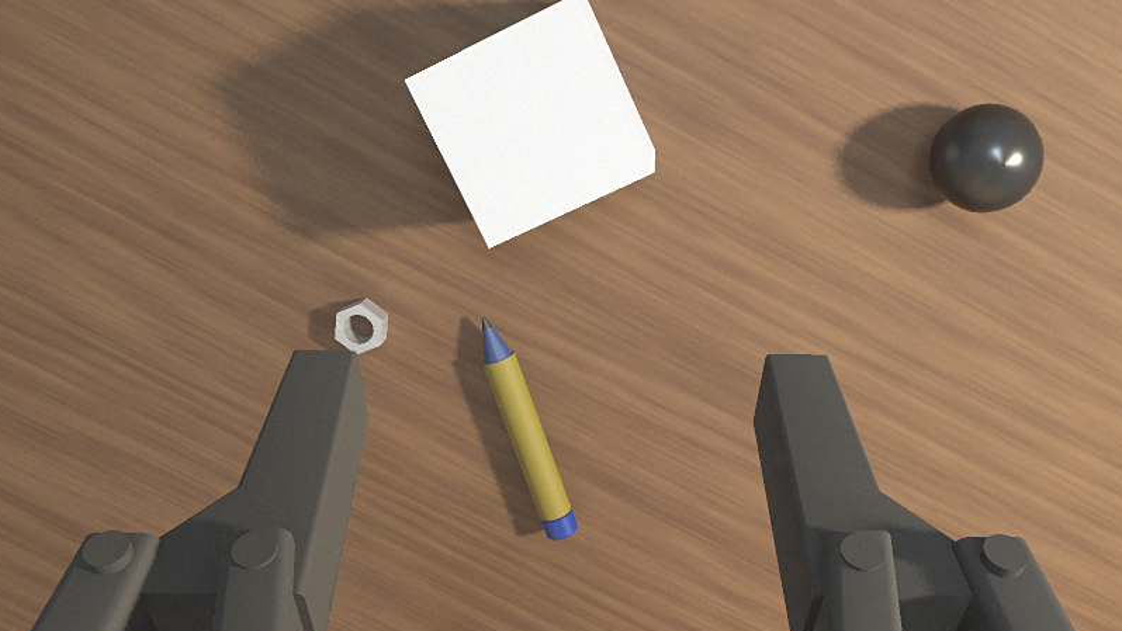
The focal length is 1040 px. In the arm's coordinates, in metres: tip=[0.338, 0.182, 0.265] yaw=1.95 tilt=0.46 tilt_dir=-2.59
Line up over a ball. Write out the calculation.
Ball: at (986, 158)
Going straight down, the gripper lands at: (621, 168)
Offset right in the image ≈ 0.126 m
Offset up in the image ≈ 0.004 m
Image right, in the arm's axes = (cos(yaw), sin(yaw)) = (cos(1.95), sin(1.95)) = (-0.370, 0.929)
Image up, in the arm's axes = (-sin(yaw), cos(yaw)) = (-0.929, -0.370)
Move = offset right × image right + offset up × image up = 0.126 × (-0.370, 0.929) + 0.004 × (-0.929, -0.370) = (-0.050, 0.116) m
Goal = tip + move = (0.338, 0.182) + (-0.050, 0.116) = (0.288, 0.298) m
Length of the move = √((-0.050)² + 0.116²) = 0.126 m
Lined up before the move (within 0.02 m)? 0.126 ≥ 0.02, so no
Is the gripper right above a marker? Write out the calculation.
Marker: at (527, 436)
Going straight down, the gripper lands at: (621, 168)
Offset right in the image ≈ -0.039 m
Offset up in the image ≈ -0.119 m
Image right, in the arm's axes = (cos(yaw), sin(yaw)) = (cos(1.95), sin(1.95)) = (-0.370, 0.929)
Image up, in the arm's axes = (-sin(yaw), cos(yaw)) = (-0.929, -0.370)
Move = offset right × image right + offset up × image up = -0.039 × (-0.370, 0.929) + (-0.119) × (-0.929, -0.370) = (0.125, 0.008) m
Goal = tip + move = (0.338, 0.182) + (0.125, 0.008) = (0.463, 0.190) m
Length of the move = √(0.125² + 0.008²) = 0.125 m
Lined up (within 0.02 m)? 0.125 ≥ 0.02, so no
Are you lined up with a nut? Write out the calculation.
Nut: at (352, 336)
Going straight down, the gripper lands at: (621, 168)
Offset right in the image ≈ -0.114 m
Offset up in the image ≈ -0.081 m
Image right, in the arm's axes = (cos(yaw), sin(yaw)) = (cos(1.95), sin(1.95)) = (-0.370, 0.929)
Image up, in the arm's axes = (-sin(yaw), cos(yaw)) = (-0.929, -0.370)
Move = offset right × image right + offset up × image up = -0.114 × (-0.370, 0.929) + (-0.081) × (-0.929, -0.370) = (0.117, -0.076) m
Goal = tip + move = (0.338, 0.182) + (0.117, -0.076) = (0.455, 0.106) m
Length of the move = √(0.117² + (-0.076)²) = 0.140 m
Lined up (within 0.02 m)? 0.140 ≥ 0.02, so no
